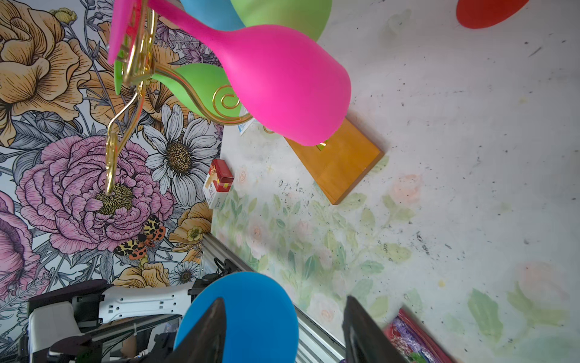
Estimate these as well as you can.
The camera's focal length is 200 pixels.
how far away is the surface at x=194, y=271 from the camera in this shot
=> 82.0 cm
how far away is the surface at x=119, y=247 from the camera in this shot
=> 64.5 cm
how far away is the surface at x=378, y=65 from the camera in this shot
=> 35.1 cm
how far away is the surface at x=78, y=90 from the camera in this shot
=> 54.0 cm
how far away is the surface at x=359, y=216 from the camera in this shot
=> 36.2 cm
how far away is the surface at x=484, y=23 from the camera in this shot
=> 25.5 cm
